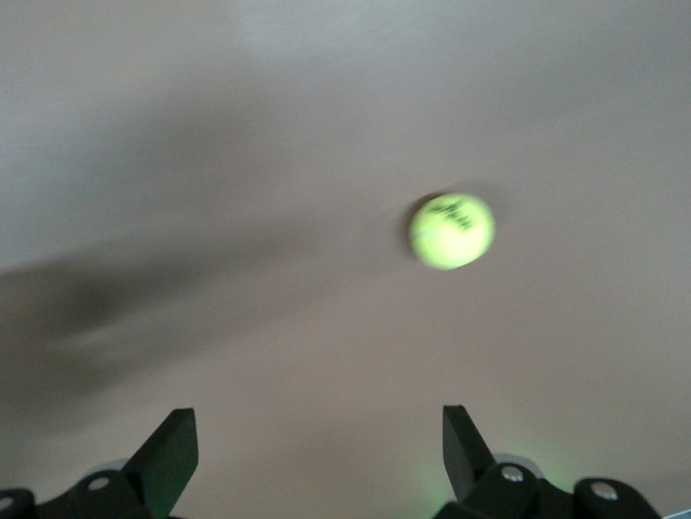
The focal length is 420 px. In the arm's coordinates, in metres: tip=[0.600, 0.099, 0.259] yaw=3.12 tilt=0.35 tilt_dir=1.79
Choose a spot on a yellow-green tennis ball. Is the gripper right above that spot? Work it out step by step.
Yellow-green tennis ball: at (452, 229)
Going straight down, the gripper lands at: (308, 203)
Offset right in the image ≈ 0.124 m
Offset up in the image ≈ -0.012 m
Image right, in the arm's axes = (cos(yaw), sin(yaw)) = (cos(3.12), sin(3.12)) = (-1.000, 0.022)
Image up, in the arm's axes = (-sin(yaw), cos(yaw)) = (-0.022, -1.000)
Move = offset right × image right + offset up × image up = 0.124 × (-1.000, 0.022) + (-0.012) × (-0.022, -1.000) = (-0.124, 0.015) m
Goal = tip + move = (0.600, 0.099) + (-0.124, 0.015) = (0.476, 0.114) m
Length of the move = √((-0.124)² + 0.015²) = 0.125 m
Lined up (within 0.02 m)? 0.125 ≥ 0.02, so no
